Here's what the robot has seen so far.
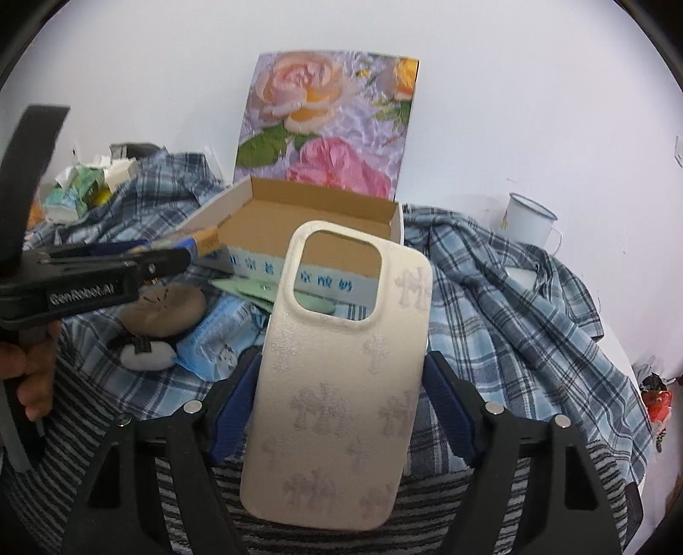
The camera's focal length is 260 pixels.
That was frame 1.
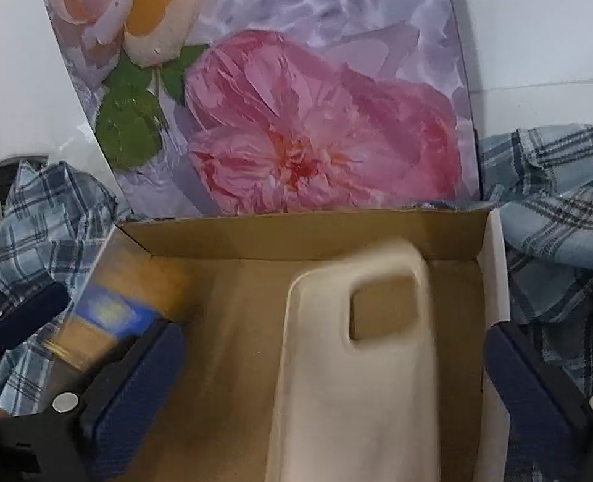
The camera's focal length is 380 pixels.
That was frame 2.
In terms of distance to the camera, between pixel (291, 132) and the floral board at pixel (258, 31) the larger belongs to pixel (291, 132).
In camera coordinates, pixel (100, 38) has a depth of 8.8 inches.
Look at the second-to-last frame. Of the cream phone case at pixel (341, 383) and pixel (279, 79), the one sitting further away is pixel (279, 79).
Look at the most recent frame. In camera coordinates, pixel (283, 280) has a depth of 8.3 inches.
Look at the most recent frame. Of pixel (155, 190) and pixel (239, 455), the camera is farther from pixel (155, 190).
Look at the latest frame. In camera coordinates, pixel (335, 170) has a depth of 8.5 inches.
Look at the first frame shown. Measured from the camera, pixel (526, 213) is 13.8 inches away.
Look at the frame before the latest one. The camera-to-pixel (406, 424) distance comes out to 3.9 inches.
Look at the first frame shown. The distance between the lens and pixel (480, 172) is 17.6 inches.
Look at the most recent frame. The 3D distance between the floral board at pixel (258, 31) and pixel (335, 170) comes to 3.5 inches.
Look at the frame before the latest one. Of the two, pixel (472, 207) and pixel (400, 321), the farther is pixel (472, 207).
